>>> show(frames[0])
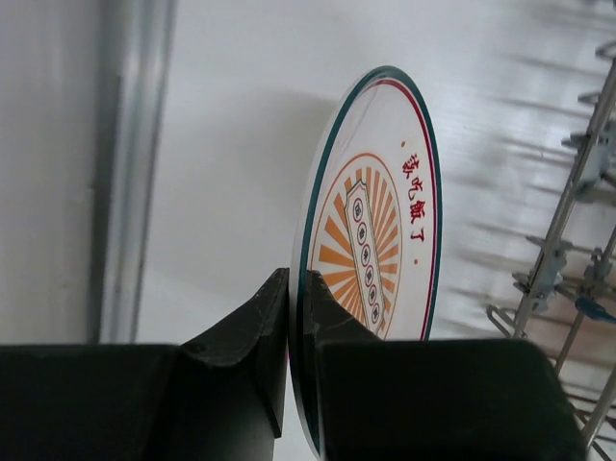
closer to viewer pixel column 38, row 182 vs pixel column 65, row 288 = pixel column 38, row 182
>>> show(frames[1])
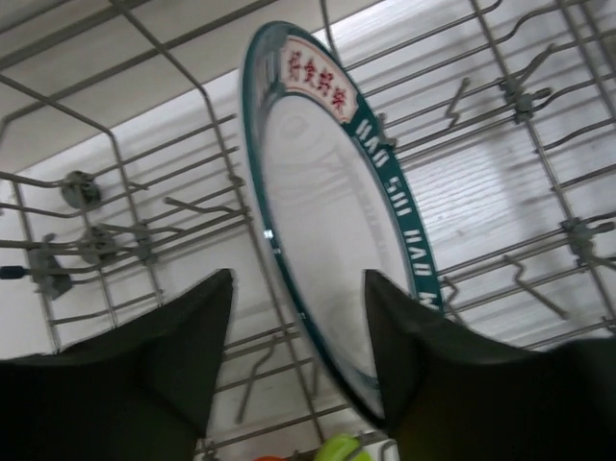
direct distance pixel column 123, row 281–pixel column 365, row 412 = 28 centimeters
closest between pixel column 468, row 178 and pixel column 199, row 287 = pixel column 199, row 287
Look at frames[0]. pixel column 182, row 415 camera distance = 4 centimeters
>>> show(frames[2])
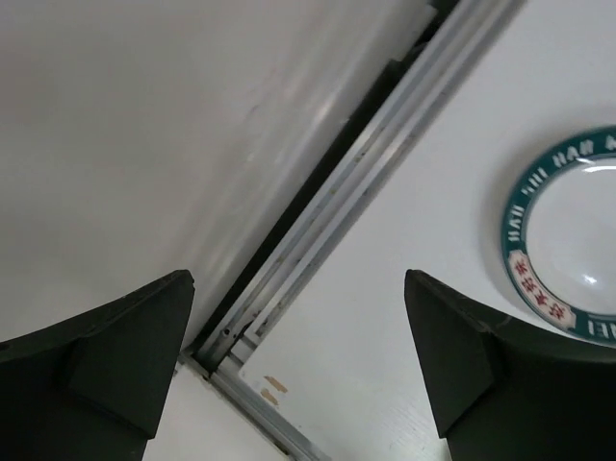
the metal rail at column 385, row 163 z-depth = 42 centimeters
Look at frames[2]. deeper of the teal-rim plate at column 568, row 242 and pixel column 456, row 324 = the teal-rim plate at column 568, row 242
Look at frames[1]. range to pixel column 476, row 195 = 29 centimeters
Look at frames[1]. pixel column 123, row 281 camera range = 33 centimeters
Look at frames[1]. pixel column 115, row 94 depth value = 28 centimeters
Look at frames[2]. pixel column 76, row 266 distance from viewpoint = 50 centimeters
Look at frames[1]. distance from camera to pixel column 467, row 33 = 29 centimeters
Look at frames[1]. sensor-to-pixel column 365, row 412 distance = 11 centimeters
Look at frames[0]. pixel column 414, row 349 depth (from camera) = 3 centimeters
